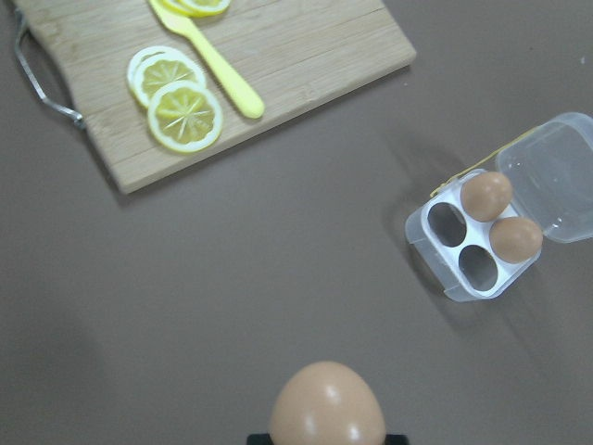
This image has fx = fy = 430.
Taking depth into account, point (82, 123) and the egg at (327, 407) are 30.7 centimeters apart.
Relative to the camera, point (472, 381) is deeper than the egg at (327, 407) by 24.0 centimeters.
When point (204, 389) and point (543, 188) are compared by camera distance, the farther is point (543, 188).
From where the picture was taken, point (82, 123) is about 34.6 centimeters away.
